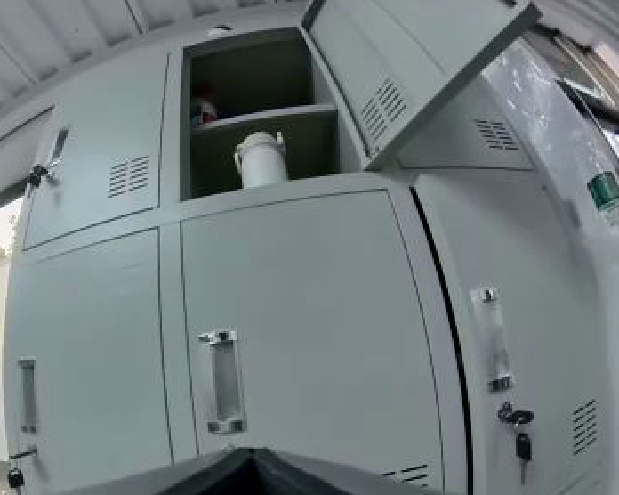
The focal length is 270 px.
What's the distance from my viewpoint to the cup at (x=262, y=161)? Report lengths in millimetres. Approx. 400 millimetres
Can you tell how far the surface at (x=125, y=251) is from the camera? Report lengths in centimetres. Approx. 29.7 centimetres
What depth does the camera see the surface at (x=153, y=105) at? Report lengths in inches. Approx. 16.4 inches
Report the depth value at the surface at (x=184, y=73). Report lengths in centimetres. Approx. 46.8 centimetres
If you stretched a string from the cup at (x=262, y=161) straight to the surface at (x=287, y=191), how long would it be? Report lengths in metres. Approx. 0.091 metres
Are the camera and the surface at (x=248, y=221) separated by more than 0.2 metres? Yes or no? Yes
